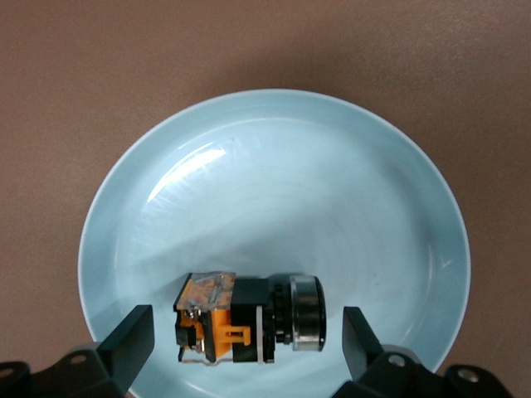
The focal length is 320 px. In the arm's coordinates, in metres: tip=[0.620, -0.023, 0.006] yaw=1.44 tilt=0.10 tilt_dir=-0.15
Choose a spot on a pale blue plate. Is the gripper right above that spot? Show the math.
Pale blue plate: pixel (262, 182)
Going straight down, the gripper lands at: (247, 324)
Gap right in the image ≈ 0.009 m
Gap up in the image ≈ 0.072 m
Image right, in the arm's axes = (cos(yaw), sin(yaw)) = (cos(1.44), sin(1.44)) = (0.130, 0.991)
Image up, in the arm's axes = (-sin(yaw), cos(yaw)) = (-0.991, 0.130)
Move = gap right × image right + gap up × image up = 0.009 × (0.130, 0.991) + 0.072 × (-0.991, 0.130) = (-0.070, 0.018) m
Target = tip + move = (0.620, -0.023) + (-0.070, 0.018) = (0.550, -0.005) m
Distance to move = √((-0.070)² + 0.018²) = 0.072 m
Lined up (within 0.02 m)? 0.072 ≥ 0.02, so no
